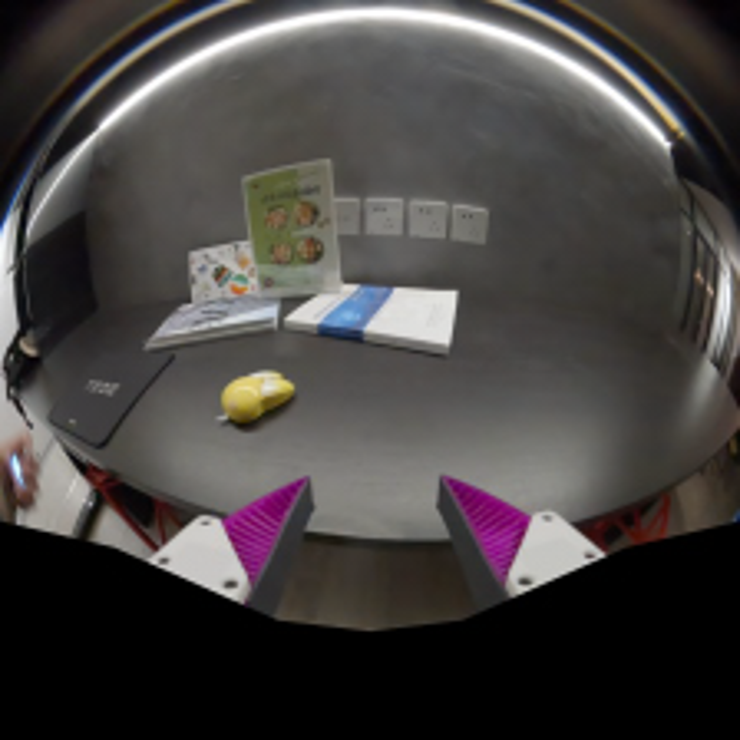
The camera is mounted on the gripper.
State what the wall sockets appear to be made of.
Plastic
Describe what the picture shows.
A two-jawed gripper faces a dark table holding a yellow mouse-like object, a flat black pad, some books or booklets and an upright green sign, with white power sockets on the grey wall behind.
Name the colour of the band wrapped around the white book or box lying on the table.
Blue
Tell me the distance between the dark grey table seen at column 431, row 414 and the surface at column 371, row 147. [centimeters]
59.5 cm
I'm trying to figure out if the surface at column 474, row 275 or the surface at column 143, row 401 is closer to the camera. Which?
the surface at column 143, row 401
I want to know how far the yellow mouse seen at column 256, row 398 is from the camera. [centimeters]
31.6 cm
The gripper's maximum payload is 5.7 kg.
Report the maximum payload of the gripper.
5.7 kg
